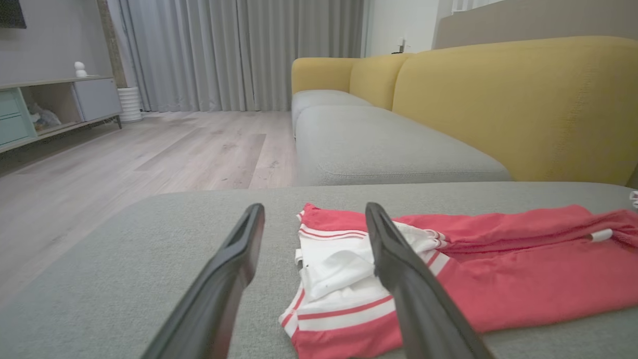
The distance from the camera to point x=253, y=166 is 1.577 m.
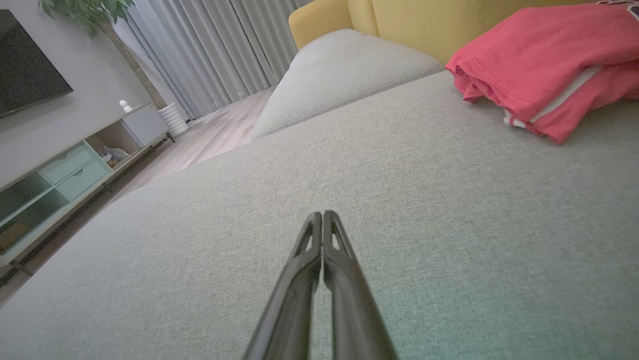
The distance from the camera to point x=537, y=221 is 0.149 m.
